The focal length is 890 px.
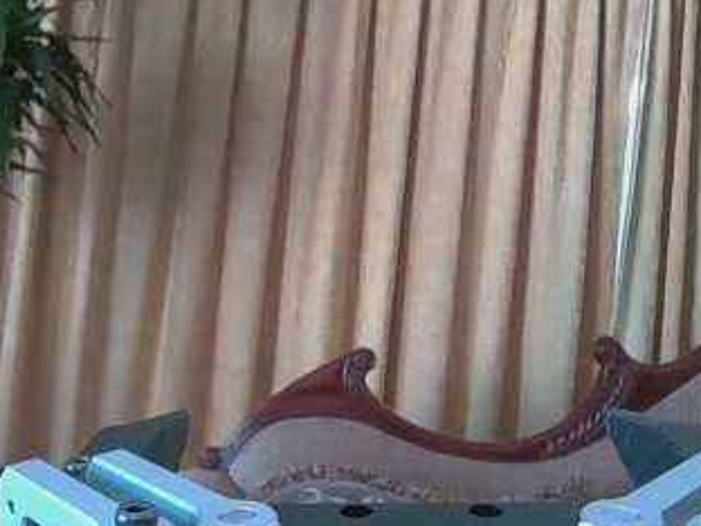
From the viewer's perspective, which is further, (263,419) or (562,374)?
(562,374)

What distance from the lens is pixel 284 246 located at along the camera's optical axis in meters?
2.636

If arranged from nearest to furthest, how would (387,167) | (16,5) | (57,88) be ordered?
(16,5) < (57,88) < (387,167)

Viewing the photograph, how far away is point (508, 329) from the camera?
259.1cm

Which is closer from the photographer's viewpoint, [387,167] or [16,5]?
[16,5]

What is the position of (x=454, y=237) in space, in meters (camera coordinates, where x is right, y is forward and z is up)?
(0.302, 2.571, 0.078)

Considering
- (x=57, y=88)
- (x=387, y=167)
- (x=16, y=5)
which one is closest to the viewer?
(x=16, y=5)

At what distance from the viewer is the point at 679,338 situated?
8.470ft

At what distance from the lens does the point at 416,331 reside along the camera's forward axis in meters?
2.580

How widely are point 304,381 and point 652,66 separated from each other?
1404mm

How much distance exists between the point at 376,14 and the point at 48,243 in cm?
119.0

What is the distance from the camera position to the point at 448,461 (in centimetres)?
198.2

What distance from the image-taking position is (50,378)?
2.620 metres

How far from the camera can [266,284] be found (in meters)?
2.626

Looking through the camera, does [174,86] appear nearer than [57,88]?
No

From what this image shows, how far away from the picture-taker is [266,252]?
8.599 ft

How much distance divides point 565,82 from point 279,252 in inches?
38.54

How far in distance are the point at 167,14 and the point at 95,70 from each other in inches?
10.73

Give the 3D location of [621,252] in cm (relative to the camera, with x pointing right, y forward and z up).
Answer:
(78.2, 255.7, 3.2)

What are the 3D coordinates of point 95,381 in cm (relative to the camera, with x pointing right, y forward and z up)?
(-74.9, 261.6, -34.3)

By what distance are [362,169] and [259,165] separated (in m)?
0.306

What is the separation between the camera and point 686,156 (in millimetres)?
2580

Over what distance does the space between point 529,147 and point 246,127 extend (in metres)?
0.837
